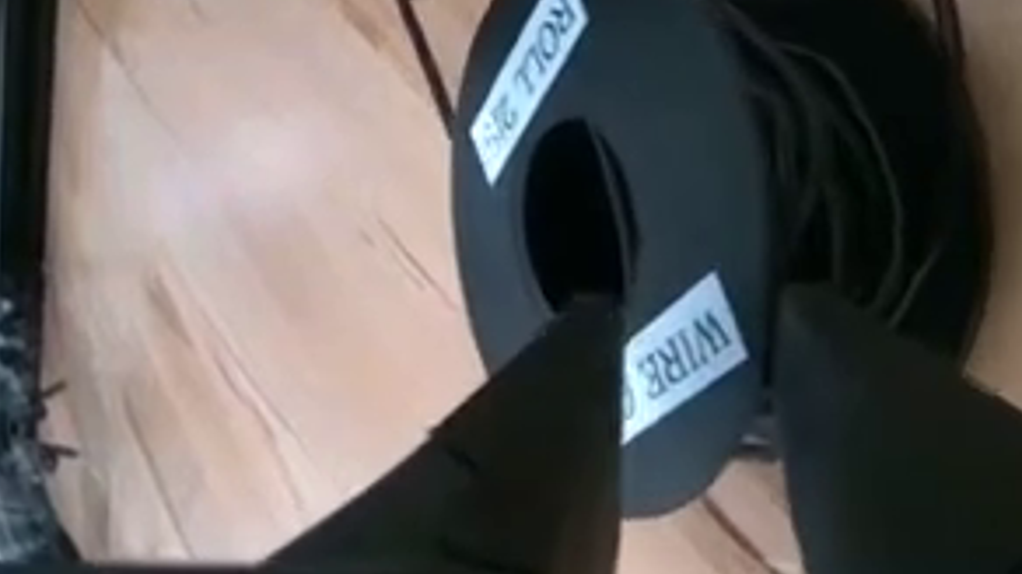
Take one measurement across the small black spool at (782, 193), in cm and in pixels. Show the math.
True size: about 6.5 cm
Edge pixels: (460, 251), (980, 159)
Apparent size = sqrt((980 - 460)^2 + (251 - 159)^2) = 528 px
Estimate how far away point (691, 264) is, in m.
0.113
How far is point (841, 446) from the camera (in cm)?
8.7
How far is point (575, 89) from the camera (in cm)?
12.5
